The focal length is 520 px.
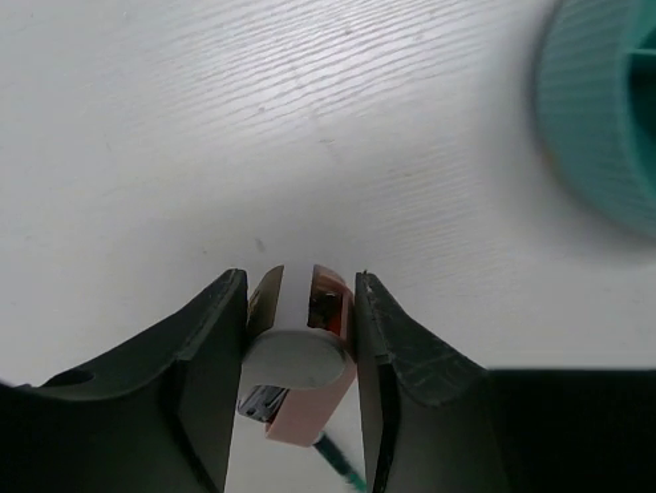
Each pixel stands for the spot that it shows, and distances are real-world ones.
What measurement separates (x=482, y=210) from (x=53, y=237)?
0.763ft

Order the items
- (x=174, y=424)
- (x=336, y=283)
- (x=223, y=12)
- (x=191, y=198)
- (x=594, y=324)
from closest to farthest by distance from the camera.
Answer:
(x=174, y=424) → (x=336, y=283) → (x=223, y=12) → (x=191, y=198) → (x=594, y=324)

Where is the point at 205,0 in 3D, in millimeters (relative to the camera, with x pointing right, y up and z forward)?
(-61, 123, 253)

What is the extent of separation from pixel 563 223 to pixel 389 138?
0.349ft

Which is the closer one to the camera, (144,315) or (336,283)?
(336,283)

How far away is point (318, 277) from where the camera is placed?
14.7cm

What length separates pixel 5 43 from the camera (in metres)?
0.255

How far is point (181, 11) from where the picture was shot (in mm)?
254

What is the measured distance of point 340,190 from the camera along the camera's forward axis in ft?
0.909

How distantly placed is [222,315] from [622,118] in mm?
151

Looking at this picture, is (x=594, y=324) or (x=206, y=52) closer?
(x=206, y=52)

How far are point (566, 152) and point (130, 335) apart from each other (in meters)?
0.244

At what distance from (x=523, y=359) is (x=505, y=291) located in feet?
0.142

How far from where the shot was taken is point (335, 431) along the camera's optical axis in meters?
0.311

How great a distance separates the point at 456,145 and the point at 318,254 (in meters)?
0.093

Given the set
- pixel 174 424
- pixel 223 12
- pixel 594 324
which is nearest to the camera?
pixel 174 424

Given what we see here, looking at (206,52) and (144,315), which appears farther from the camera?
(144,315)

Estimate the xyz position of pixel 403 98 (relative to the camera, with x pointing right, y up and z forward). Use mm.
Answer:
(39, 76, 267)

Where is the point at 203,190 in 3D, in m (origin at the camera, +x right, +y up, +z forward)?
(-0.066, 0.030, 0.275)

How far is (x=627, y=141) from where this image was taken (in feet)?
0.586

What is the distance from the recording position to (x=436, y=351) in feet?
0.294

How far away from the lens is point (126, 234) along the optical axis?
0.917 feet

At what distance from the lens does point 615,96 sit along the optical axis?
0.579ft
